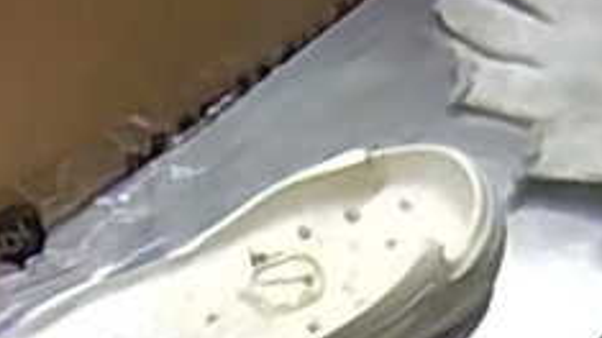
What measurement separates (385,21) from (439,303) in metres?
0.191

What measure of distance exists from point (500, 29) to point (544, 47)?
25 millimetres

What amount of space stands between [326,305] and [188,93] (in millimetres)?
145

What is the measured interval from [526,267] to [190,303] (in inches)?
5.97

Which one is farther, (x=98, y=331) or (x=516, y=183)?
(x=516, y=183)

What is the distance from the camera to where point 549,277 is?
650mm

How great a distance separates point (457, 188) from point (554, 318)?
0.240 feet

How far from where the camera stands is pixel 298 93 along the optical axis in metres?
0.710

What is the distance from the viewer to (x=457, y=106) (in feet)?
2.309

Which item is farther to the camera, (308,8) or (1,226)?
(308,8)

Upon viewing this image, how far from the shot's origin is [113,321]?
1.996ft

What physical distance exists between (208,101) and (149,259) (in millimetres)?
104

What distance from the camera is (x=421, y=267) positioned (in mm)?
594

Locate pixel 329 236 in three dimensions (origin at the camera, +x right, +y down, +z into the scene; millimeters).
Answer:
(12, 29, 631)

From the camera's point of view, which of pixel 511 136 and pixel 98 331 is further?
pixel 511 136

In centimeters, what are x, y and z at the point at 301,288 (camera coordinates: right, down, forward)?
(0.0, 5.0, 61.6)

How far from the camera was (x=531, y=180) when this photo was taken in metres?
0.668

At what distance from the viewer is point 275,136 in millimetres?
697

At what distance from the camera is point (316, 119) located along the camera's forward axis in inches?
27.67

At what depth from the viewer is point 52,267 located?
0.648 metres

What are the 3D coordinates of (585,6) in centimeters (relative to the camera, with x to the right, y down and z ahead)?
(14.5, -8.3, 73.4)
